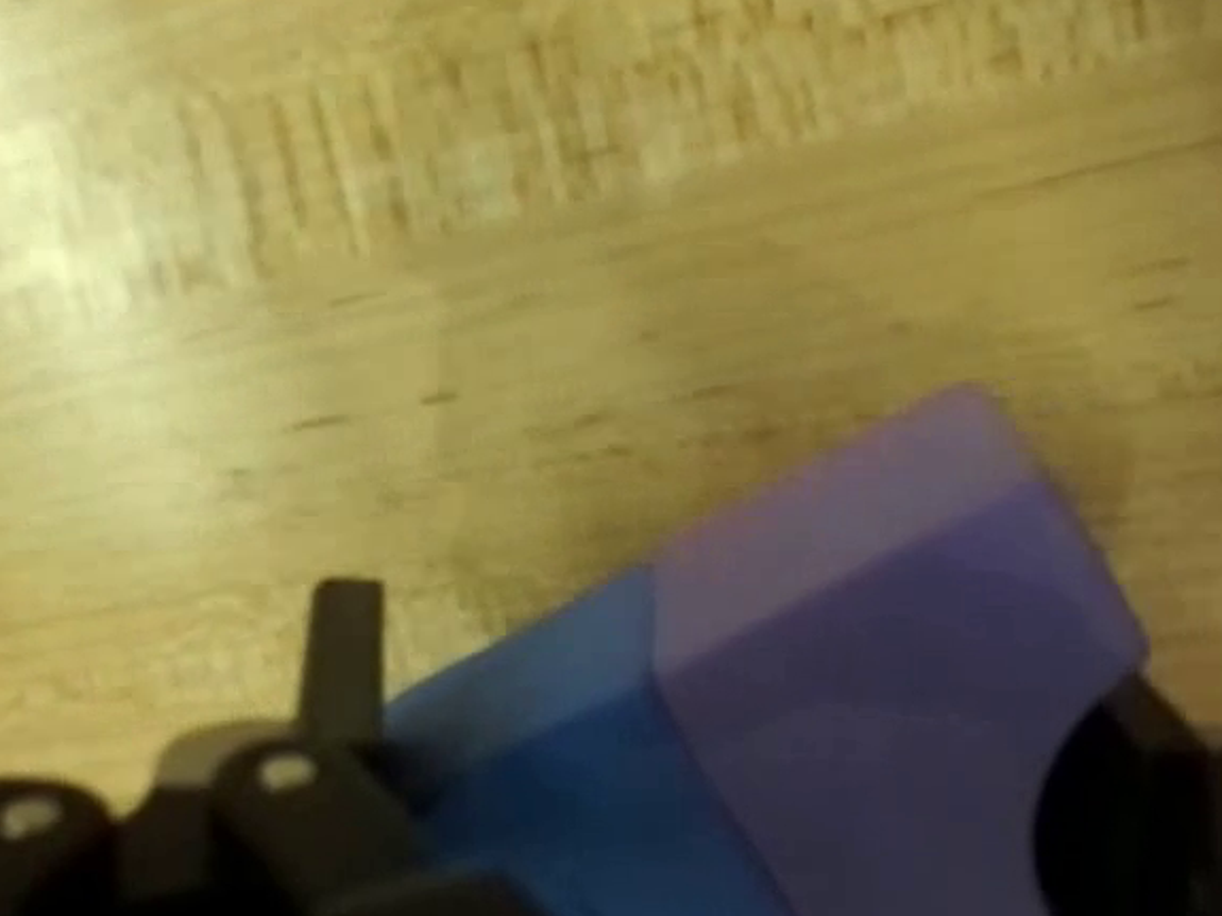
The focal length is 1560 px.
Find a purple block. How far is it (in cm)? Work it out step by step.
Pixel: (900, 634)
Edge pixels: (767, 866), (1144, 648)
Size in the image = √((1144 − 767)² + (866 − 648)²) = 435 px
Actual size ≈ 3.7 cm
Distance = focal length × actual size / size in the image = 1560 × 3.7 / 435 = 13.3 cm
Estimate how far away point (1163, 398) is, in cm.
17.2
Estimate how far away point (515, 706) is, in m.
0.144
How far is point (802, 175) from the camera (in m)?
0.174
